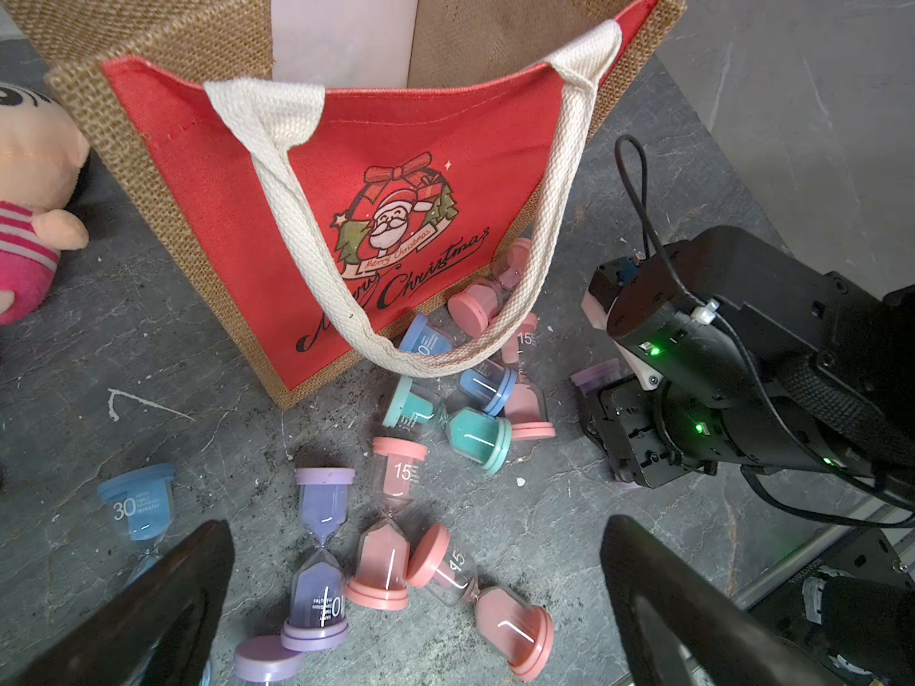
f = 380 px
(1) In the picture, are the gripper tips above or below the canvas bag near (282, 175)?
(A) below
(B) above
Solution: A
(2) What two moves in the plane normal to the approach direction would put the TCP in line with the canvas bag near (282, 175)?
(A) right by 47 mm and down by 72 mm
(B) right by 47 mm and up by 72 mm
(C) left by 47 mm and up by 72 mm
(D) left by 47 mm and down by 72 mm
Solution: C
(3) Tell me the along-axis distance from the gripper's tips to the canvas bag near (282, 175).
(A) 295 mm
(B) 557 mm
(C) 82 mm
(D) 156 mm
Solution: C
